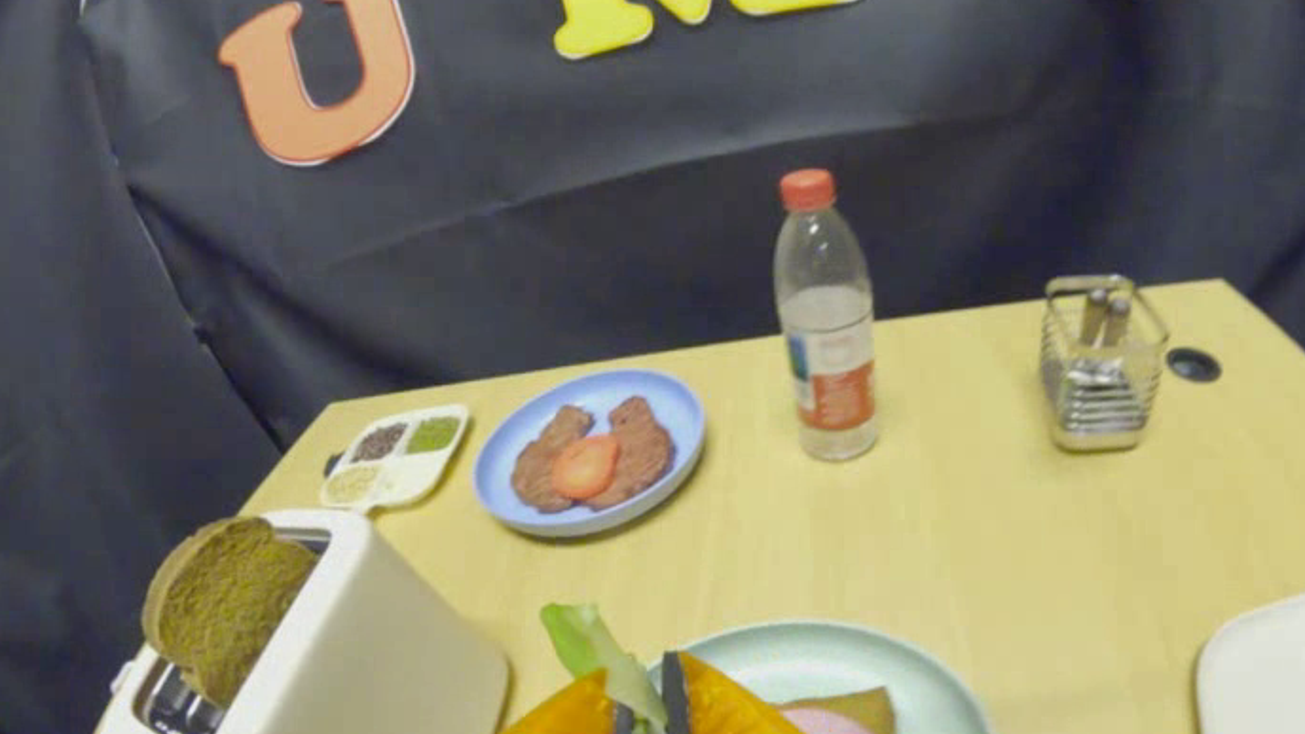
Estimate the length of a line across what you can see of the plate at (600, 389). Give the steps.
Actual span ~ 21.0 cm
Edges: (480, 502), (702, 407)
Apparent span = sqrt((702 - 480)**2 + (502 - 407)**2) = 241 px
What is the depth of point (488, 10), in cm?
56.2
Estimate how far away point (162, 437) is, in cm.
76.9
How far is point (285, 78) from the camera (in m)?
0.61
